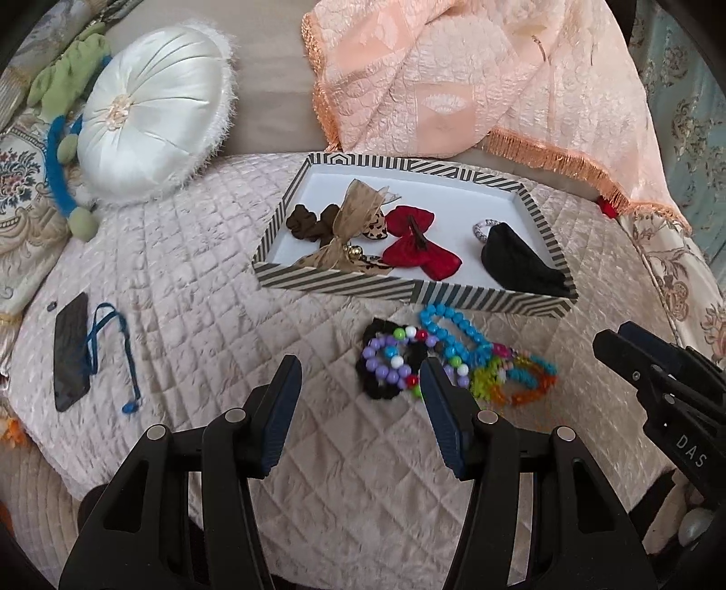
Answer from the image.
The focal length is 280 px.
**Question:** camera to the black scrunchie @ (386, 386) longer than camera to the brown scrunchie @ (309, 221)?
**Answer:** no

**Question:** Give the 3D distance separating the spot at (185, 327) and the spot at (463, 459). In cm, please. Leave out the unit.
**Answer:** 26.2

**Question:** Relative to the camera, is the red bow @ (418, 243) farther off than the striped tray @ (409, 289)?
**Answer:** yes

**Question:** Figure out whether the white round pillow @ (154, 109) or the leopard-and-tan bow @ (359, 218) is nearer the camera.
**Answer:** leopard-and-tan bow

